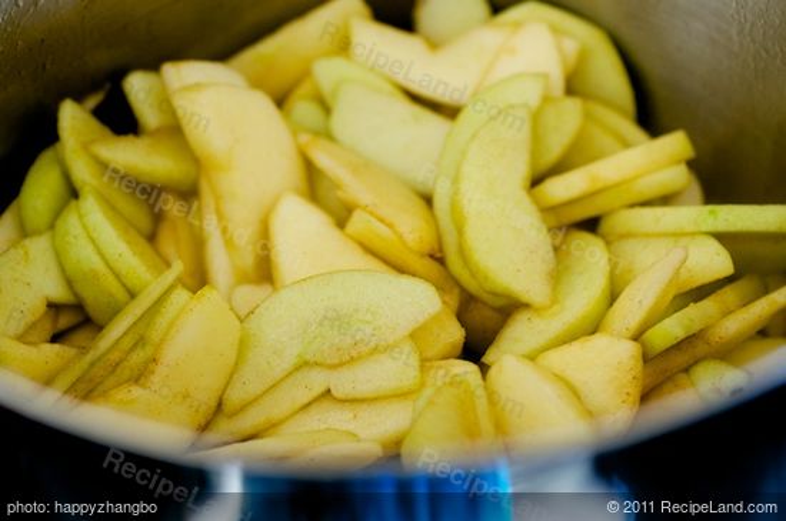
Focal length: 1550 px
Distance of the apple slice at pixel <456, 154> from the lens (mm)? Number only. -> 444
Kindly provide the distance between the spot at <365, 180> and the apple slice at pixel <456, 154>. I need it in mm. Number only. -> 29
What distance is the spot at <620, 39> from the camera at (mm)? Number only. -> 491
